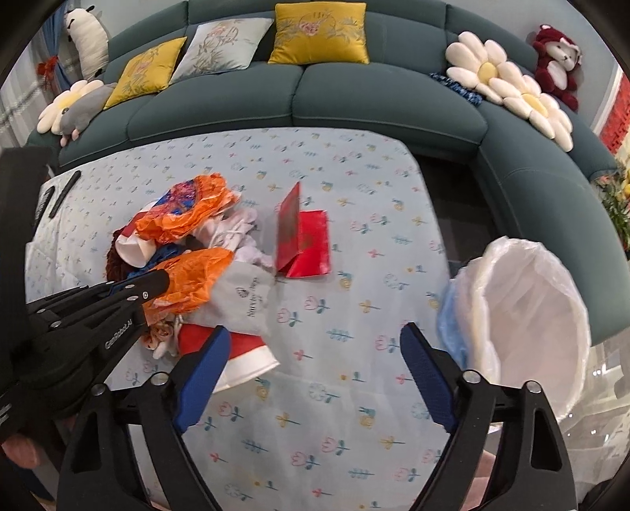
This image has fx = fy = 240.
I'd like the distance from the camera to point (499, 141). A rough figure will do.

57 cm.

What's the depth of point (239, 370) in this frame? A rough figure will do.

18 cm.

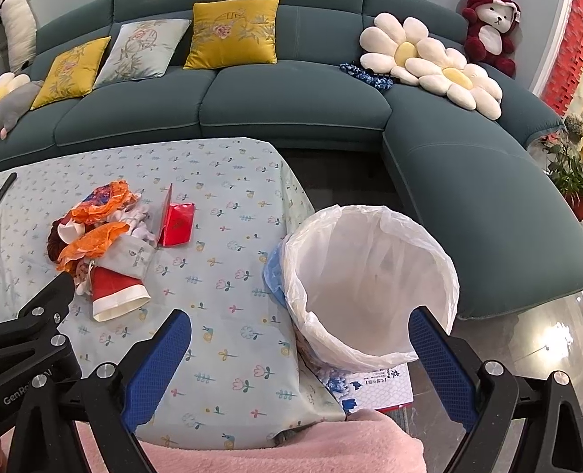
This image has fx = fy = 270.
I'd like the distance from the camera to point (478, 239). A rough figure will do.

52 cm.

What's the depth of point (479, 87) in this frame? A rough figure will do.

97 cm.

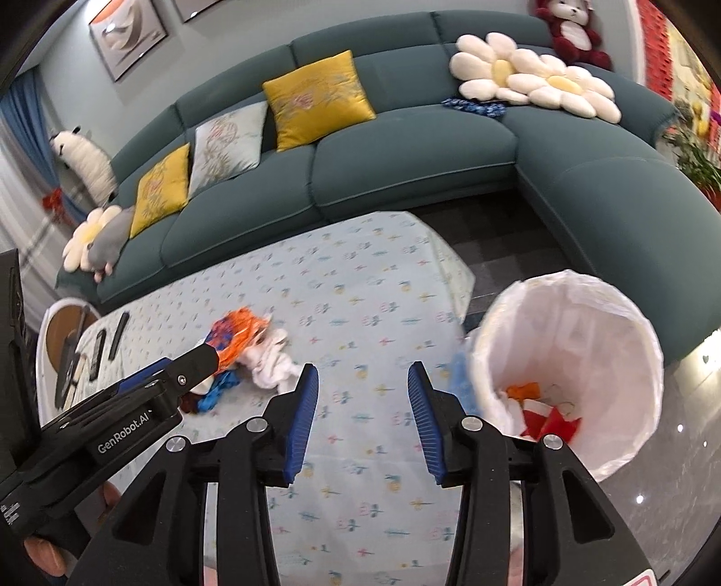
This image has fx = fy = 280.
I'd like the distance from the camera to point (216, 296). A rough figure will do.

50 cm.

What's the depth of point (485, 148) in this frame? A rough figure will do.

71 cm.

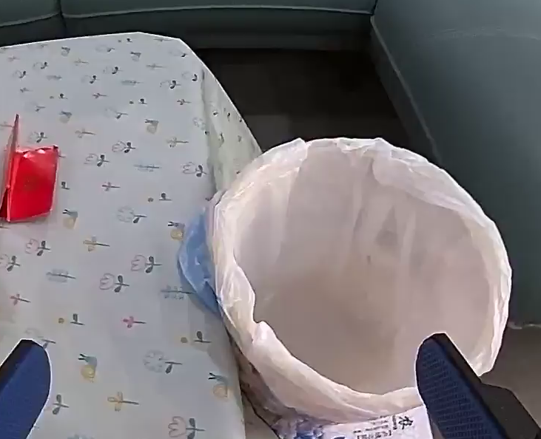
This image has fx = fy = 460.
I'd like the distance from the camera to point (359, 414). A rough figure will do.

29 cm.

What's the depth of point (461, 329) in this frame? A rough figure will do.

38 cm.

